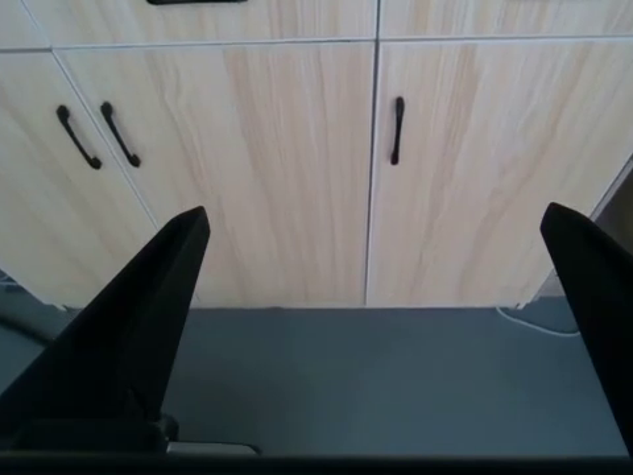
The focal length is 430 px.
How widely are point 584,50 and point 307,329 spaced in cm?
87.8

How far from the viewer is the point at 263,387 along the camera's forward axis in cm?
108.6

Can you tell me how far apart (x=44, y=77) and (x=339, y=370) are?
2.806 ft

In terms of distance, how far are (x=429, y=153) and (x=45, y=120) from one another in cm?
59.1

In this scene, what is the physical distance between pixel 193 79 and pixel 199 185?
211 millimetres

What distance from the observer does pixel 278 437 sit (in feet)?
3.336

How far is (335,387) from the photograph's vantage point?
1.071 meters

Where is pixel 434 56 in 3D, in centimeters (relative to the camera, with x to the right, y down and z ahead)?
(15.8, -24.2, 56.1)

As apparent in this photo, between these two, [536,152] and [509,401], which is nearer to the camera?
[536,152]

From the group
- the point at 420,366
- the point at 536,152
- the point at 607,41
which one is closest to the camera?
the point at 607,41

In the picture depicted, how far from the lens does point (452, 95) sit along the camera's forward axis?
1.987ft

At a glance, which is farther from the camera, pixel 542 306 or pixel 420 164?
pixel 542 306

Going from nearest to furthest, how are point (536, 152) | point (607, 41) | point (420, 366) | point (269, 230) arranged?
point (607, 41) → point (536, 152) → point (269, 230) → point (420, 366)

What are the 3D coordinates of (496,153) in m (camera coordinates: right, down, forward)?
(0.298, -0.139, 0.689)

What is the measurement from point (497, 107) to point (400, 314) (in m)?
0.670

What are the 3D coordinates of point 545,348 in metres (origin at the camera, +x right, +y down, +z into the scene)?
(0.600, 0.292, 1.082)

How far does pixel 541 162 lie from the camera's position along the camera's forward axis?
70.1 cm

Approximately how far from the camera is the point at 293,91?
1.996 feet

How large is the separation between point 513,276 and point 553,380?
0.305 meters

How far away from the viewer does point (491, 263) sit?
0.937m

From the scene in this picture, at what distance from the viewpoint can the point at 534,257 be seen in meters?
0.915

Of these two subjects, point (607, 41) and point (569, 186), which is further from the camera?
point (569, 186)

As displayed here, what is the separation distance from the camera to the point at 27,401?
6.6cm
